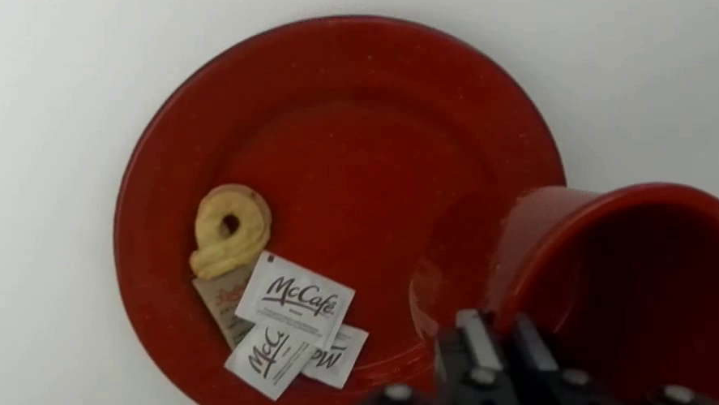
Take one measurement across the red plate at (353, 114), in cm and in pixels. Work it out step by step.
Real size: about 24.9 cm
Edges: (196, 401), (436, 30)
Apparent size = sqrt((436 - 196)^2 + (401 - 30)^2) = 442 px
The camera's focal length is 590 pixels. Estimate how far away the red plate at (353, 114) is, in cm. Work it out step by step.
Distance = focal length * real size / apparent size = 590 * 24.9 / 442 = 33.2 cm
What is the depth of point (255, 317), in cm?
34.7
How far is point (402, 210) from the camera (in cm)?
33.9
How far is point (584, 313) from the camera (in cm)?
23.7
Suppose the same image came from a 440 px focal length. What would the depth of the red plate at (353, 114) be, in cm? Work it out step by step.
Distance = focal length * real size / apparent size = 440 * 24.9 / 442 = 24.8 cm
